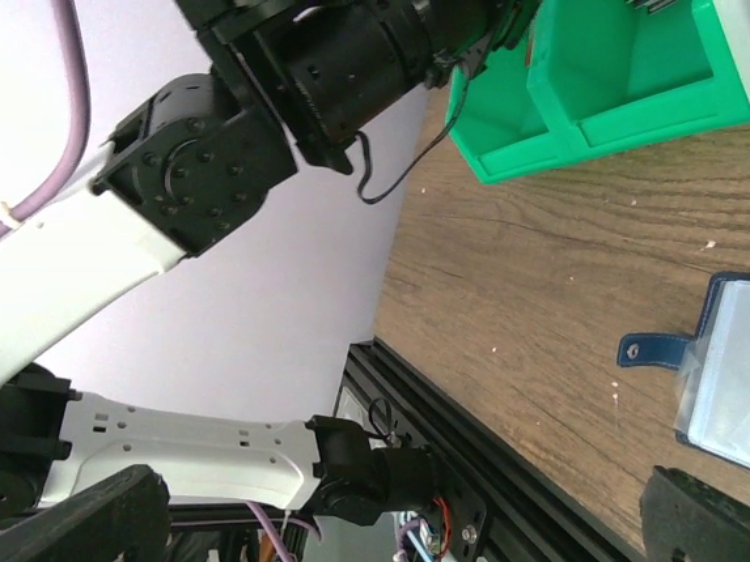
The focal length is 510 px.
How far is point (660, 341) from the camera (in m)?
0.315
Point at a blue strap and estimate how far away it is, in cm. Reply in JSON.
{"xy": [642, 349], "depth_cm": 31.2}
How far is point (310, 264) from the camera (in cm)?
73.7
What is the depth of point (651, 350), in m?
0.315
